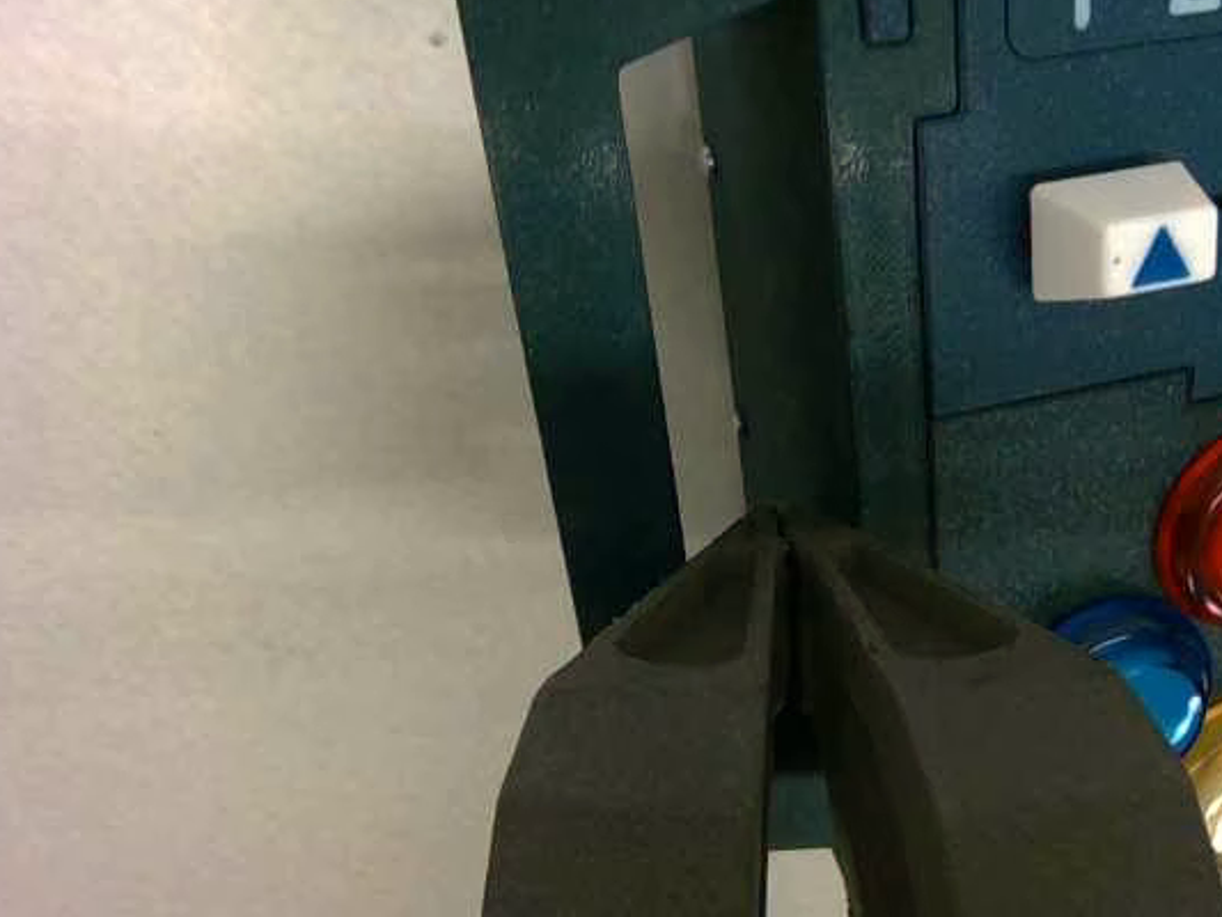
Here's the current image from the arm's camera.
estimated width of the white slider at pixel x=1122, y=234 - 2 cm
